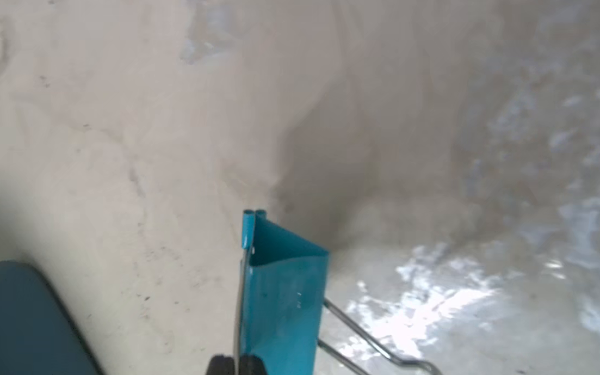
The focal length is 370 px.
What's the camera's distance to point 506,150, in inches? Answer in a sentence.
From the lens, point 506,150 is about 5 inches away.
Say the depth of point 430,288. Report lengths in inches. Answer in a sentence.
The camera is separated from point 430,288 by 5 inches.
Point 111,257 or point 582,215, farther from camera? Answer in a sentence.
In this photo, of point 111,257 and point 582,215, the more distant one is point 111,257.
